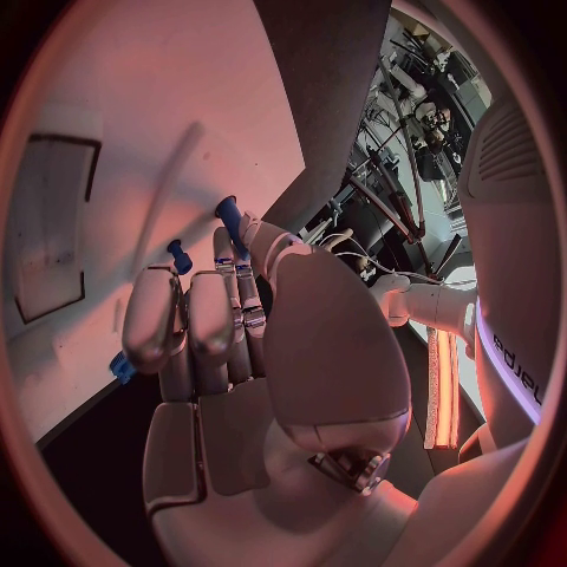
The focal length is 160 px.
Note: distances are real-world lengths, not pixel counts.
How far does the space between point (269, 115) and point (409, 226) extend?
0.704m

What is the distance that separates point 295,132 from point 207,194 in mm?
95

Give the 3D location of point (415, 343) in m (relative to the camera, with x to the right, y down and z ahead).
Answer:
(1.869, 0.656, 1.650)

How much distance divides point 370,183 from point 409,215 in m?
0.890

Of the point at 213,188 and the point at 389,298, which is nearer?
the point at 213,188

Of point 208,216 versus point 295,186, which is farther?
point 295,186

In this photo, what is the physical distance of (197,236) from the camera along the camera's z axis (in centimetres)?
12.9

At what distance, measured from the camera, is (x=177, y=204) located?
3.34 inches

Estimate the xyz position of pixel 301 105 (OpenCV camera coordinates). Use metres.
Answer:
(0.019, -0.119, 0.100)

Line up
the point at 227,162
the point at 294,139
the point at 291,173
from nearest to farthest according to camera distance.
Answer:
1. the point at 227,162
2. the point at 294,139
3. the point at 291,173

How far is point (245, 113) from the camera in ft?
0.244

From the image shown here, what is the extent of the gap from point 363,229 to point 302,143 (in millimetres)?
1491

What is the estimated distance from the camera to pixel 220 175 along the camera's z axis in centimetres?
9.9

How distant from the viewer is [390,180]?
19.45 inches

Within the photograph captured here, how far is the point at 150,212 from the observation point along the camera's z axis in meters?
0.072

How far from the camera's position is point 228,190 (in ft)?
0.388

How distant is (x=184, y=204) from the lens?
0.090 m

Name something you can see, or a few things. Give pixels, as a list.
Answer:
- board (106, 155)
